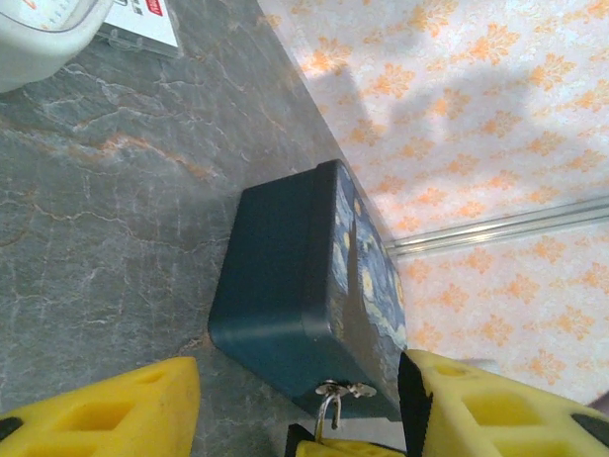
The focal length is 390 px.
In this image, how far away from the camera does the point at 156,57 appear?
0.23 meters

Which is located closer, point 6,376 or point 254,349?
point 6,376

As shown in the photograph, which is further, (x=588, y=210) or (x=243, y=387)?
(x=588, y=210)

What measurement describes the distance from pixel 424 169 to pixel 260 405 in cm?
52.7

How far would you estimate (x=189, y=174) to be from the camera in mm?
232

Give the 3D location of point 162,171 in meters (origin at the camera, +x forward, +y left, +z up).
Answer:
(0.210, 0.077, 0.031)

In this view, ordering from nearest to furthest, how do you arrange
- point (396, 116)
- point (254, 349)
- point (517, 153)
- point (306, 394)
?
1. point (254, 349)
2. point (306, 394)
3. point (396, 116)
4. point (517, 153)

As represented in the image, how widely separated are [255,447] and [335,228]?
14.2cm

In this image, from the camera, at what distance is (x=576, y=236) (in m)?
0.74

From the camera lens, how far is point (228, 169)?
274mm

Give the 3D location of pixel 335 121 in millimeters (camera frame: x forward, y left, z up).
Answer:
(575, -46, 158)

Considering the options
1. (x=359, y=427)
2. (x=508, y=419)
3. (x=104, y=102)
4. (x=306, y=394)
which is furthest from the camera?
(x=359, y=427)

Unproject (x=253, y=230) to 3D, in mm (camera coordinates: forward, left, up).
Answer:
(248, 33, -2)

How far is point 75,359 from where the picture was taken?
0.14 m

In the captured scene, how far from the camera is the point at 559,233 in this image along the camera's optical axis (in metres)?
0.75

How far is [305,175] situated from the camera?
261mm

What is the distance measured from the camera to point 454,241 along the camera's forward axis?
0.82m

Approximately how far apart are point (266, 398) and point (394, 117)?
1.463 feet

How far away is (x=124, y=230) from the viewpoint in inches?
7.01

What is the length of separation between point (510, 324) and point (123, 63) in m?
0.75

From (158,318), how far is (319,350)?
8.2 centimetres

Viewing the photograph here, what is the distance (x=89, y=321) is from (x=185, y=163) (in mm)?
110

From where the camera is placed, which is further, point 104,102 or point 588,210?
point 588,210
